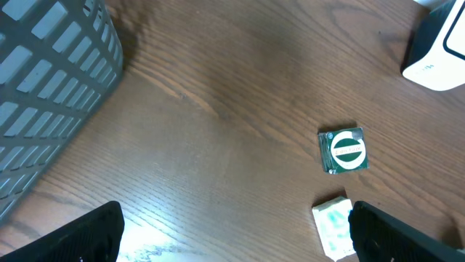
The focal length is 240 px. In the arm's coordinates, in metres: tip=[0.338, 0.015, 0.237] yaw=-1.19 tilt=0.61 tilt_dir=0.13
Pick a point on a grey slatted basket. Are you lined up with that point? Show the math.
Grey slatted basket: pixel (62, 50)
Where the gripper would land if lowered straight down: (202, 178)
Gap right in the picture ≈ -0.116 m
Gap up in the picture ≈ 0.101 m
Picture right, in the arm's axes = (cos(yaw), sin(yaw)) = (cos(-1.19), sin(-1.19)) = (0.372, -0.928)
Picture up, in the arm's axes = (-sin(yaw), cos(yaw)) = (0.928, 0.372)
Move = gap right × picture right + gap up × picture up = -0.116 × (0.372, -0.928) + 0.101 × (0.928, 0.372) = (0.051, 0.145) m
New position = tip + move = (0.338, 0.015) + (0.051, 0.145) = (0.389, 0.160) m
Distance to move = √(0.051² + 0.145²) = 0.154 m
Lined up (within 0.02 m)? 0.154 ≥ 0.02, so no
